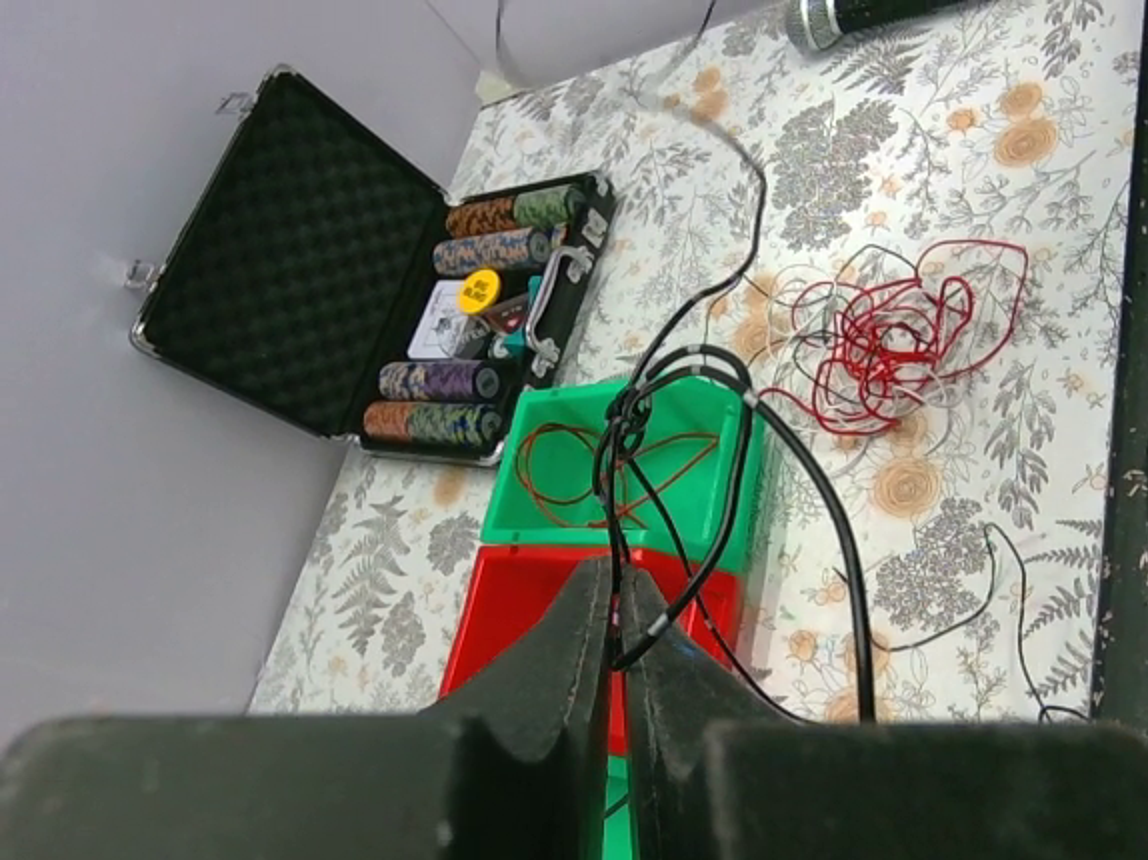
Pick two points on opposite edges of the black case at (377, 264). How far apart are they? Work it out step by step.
Actual size ≈ 30.1 cm
Edges: (319, 435), (411, 164)
Apparent size = √((411 - 319)² + (435 - 164)²) = 286 px
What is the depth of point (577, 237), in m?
0.704
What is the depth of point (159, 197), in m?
0.686
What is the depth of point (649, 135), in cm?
76.7
